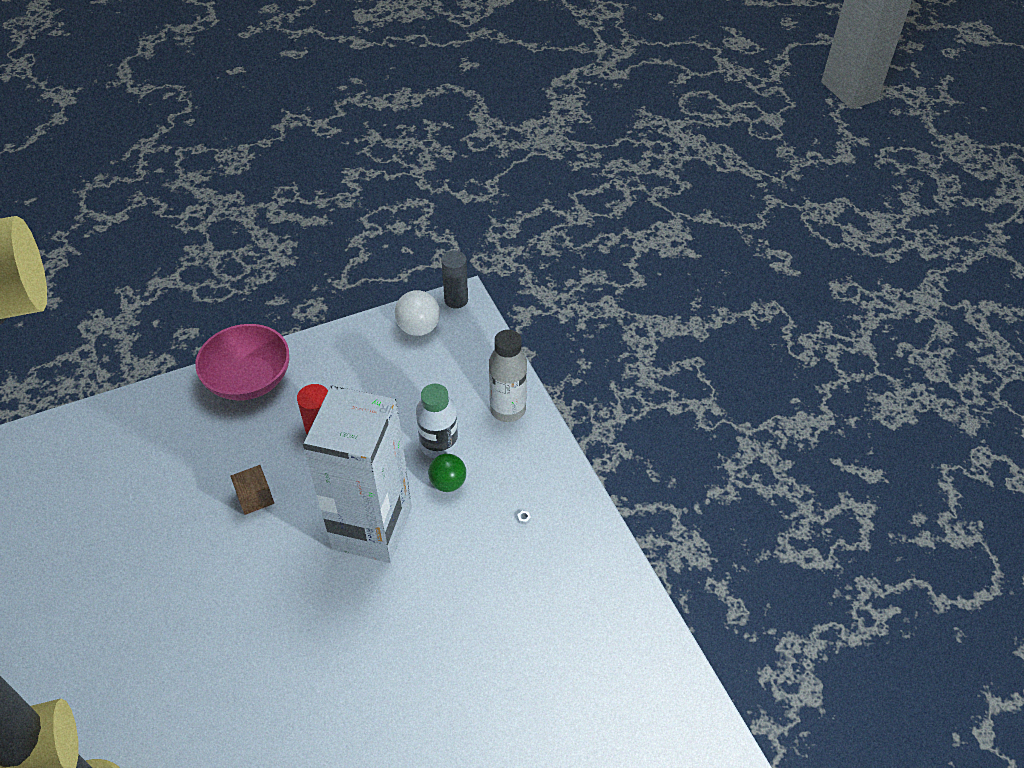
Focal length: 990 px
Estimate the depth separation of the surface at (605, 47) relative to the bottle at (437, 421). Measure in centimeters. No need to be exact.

Approximately 205 cm

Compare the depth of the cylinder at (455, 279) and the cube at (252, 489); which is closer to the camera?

The cube

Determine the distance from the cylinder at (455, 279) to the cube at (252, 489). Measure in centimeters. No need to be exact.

Approximately 37 cm

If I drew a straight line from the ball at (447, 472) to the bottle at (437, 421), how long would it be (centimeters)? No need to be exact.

Approximately 6 cm

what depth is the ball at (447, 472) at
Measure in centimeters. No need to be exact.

Approximately 108 cm

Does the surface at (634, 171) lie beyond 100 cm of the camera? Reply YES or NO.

YES

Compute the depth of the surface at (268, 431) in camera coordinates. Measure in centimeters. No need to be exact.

Approximately 117 cm

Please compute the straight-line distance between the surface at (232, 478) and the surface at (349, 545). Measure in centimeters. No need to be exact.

Approximately 15 cm

